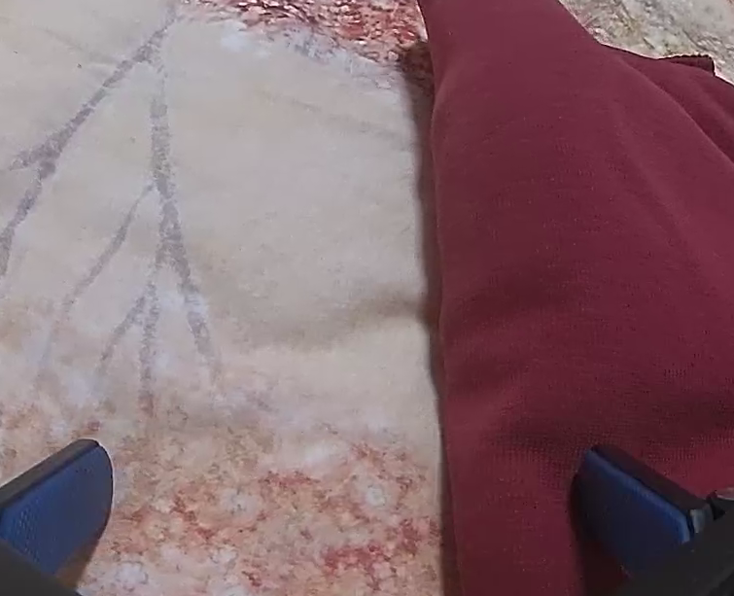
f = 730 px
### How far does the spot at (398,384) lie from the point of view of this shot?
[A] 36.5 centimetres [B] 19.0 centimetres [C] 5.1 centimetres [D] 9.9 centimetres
[B]

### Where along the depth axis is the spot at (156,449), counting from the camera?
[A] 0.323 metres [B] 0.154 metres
[B]

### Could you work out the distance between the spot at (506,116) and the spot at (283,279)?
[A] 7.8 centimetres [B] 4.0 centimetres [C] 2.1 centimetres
[A]

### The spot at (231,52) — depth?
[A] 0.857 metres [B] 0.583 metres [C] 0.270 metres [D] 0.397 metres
[C]

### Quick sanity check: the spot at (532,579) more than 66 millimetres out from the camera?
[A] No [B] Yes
[B]

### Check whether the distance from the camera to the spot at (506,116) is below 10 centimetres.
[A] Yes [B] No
[B]

